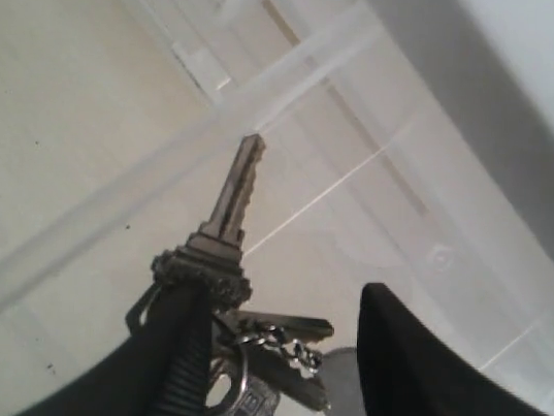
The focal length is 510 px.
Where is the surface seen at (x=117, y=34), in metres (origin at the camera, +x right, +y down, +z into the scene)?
(-0.086, -0.093, 0.274)

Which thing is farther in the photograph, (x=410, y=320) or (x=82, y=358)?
(x=82, y=358)

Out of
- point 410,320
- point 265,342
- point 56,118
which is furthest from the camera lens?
point 56,118

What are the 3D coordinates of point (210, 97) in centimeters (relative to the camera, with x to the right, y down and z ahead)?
(-3.7, -6.2, 28.6)

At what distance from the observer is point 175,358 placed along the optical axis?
0.089 m

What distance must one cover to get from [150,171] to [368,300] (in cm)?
19.8

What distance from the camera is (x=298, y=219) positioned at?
0.984 feet

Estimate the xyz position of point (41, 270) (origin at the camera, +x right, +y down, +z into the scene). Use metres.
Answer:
(-0.121, 0.032, 0.269)

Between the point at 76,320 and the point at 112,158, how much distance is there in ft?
0.284

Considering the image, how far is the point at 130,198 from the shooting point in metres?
0.278

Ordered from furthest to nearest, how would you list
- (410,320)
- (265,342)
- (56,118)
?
(56,118) → (265,342) → (410,320)

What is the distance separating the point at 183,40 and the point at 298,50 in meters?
0.065

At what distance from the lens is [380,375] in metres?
0.098

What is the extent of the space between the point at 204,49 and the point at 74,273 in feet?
0.456

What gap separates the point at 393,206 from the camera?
30.5 centimetres

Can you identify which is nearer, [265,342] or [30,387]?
[265,342]

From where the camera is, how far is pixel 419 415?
75mm

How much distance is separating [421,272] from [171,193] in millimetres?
156

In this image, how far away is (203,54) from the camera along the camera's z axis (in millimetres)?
282

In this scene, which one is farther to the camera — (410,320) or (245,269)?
(245,269)

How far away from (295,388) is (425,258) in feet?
0.655

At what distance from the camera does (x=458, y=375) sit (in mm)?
81

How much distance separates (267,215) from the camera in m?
0.296
